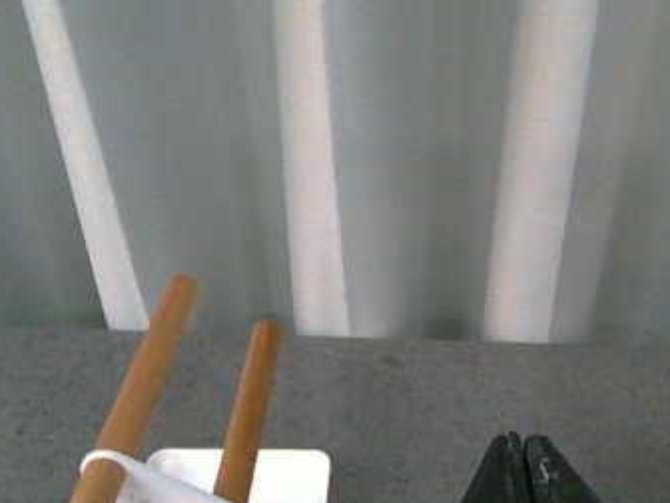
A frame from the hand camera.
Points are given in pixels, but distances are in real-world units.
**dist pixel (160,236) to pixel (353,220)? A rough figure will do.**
14 centimetres

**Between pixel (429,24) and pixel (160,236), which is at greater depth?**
pixel (160,236)

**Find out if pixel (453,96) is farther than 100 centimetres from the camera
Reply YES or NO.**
NO

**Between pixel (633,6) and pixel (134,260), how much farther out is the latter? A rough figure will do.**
11 centimetres

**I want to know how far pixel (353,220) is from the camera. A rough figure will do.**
54 centimetres

